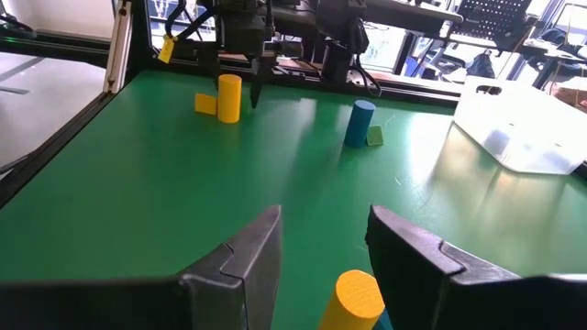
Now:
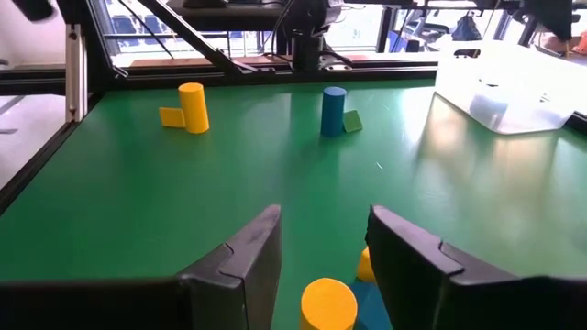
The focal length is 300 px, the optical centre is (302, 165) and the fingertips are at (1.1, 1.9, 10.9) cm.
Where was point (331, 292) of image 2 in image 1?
[361, 282]
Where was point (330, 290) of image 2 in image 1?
[360, 279]
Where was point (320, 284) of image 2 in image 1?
[351, 274]
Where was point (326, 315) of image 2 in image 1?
[358, 301]
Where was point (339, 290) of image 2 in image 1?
[368, 280]
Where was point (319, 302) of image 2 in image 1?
[351, 288]
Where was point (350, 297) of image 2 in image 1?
[376, 288]
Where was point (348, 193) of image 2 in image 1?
[365, 202]
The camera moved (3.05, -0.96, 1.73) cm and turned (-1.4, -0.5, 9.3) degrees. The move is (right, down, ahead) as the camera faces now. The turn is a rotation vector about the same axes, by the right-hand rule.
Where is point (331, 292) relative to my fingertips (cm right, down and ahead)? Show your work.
Match in image 1: (361, 282)
Lens distortion: small
With the camera's turn undone = (361, 282) rotated by (1.4, 0.5, -9.3) degrees = (381, 263)
Disparity in x = 381 − 331 = 50 px
Pixels from centre = 381 − 302 = 79 px
Depth = (focal length × move right − pixels from centre × move ahead) ÷ disparity = (300 × 3.05 − 79 × 1.73) ÷ 50 = (915 − 136.67) ÷ 50 = 778.33 ÷ 50 = 15.6 cm
Right of the camera = (x − centre x) × depth ÷ focal length = (331 − 302) × 15.6 ÷ 300 = 1.5 cm
Down from the camera = (y − centre y) × depth ÷ focal length = (292 − 165) × 15.6 ÷ 300 = 6.6 cm
Offset = (right, down, depth) − fingertips = (1.5, 6.6, 15.6) − (1.1, 1.9, 10.9) = (0.4, 4.7, 4.7) cm
Between the fingers? no
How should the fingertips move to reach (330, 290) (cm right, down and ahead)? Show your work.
Match in image 1: (360, 279)
Lens distortion: small
With the camera's turn undone = (360, 279) rotated by (1.4, 0.5, -9.3) degrees = (379, 260)
Disparity in x = 379 − 330 = 49 px
Pixels from centre = 379 − 302 = 77 px
Depth = (focal length × move right − pixels from centre × move ahead) ÷ disparity = (300 × 3.05 − 77 × 1.73) ÷ 49 = (915 − 133.21) ÷ 49 = 781.79 ÷ 49 = 16.0 cm
Right of the camera = (x − centre x) × depth ÷ focal length = (330 − 302) × 16.0 ÷ 300 = 1.5 cm
Down from the camera = (y − centre y) × depth ÷ focal length = (290 − 165) × 16.0 ÷ 300 = 6.7 cm
Offset = (right, down, depth) − fingertips = (1.5, 6.7, 16.0) − (1.1, 1.9, 10.9) = (0.4, 4.8, 5.1) cm
Between the fingers? no
